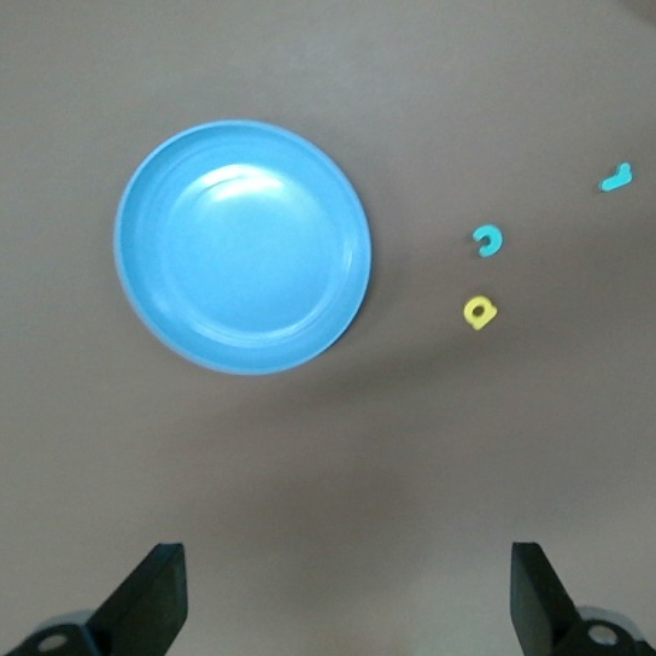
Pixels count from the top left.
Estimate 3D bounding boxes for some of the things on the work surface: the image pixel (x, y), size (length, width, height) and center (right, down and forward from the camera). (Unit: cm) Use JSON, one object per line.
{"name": "blue plate", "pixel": [243, 247], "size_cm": [19.4, 19.2, 2.1], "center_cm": [-6.4, -6.0, 45.5]}

